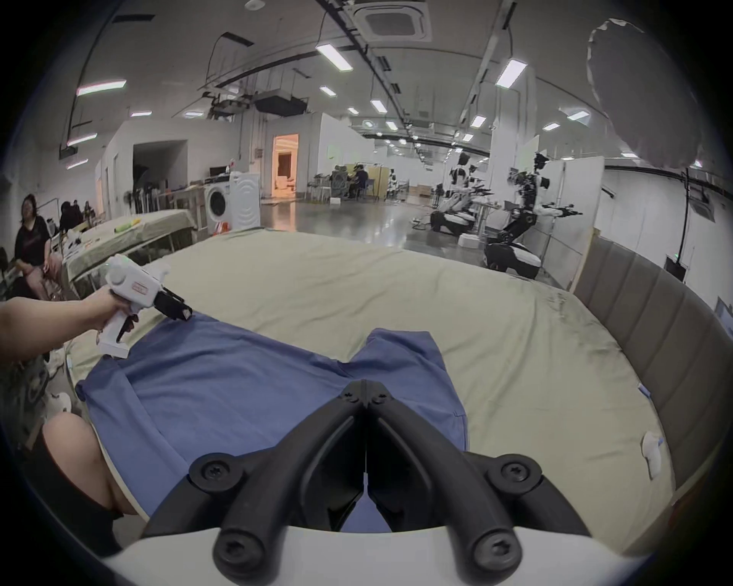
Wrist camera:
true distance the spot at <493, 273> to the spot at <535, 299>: 249 mm
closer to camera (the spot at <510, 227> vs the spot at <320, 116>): the spot at <510, 227>
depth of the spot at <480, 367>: 381 mm
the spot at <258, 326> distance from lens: 422 mm
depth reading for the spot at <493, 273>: 905 mm
